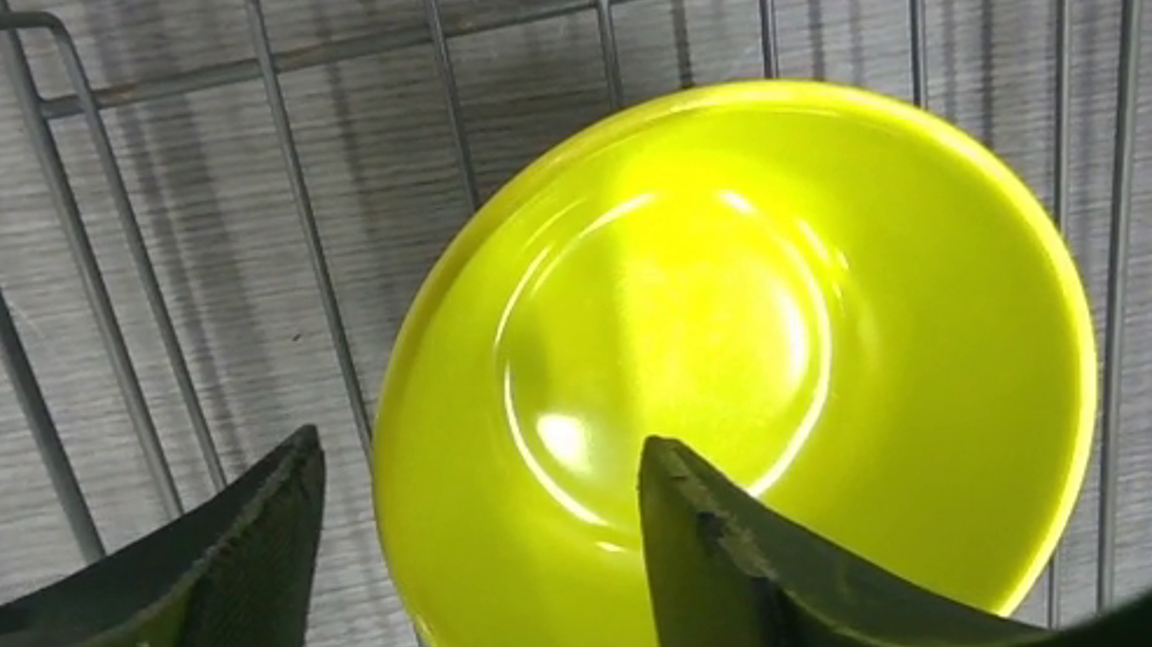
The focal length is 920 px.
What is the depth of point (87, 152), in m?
0.179
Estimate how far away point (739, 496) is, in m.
0.115
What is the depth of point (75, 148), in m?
0.179
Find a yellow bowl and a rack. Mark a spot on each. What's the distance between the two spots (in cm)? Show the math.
Yellow bowl: at (793, 276), depth ≈ 17.8 cm
Rack: at (433, 31), depth ≈ 18.2 cm
Offset in the image plane ≈ 8.5 cm
Depth offset = 18.2 - 17.8 = 0.4 cm
Straight-line distance = √(offset in the image plane² + depth offset²) = √(8.5² + 0.4²) = 8.5 cm
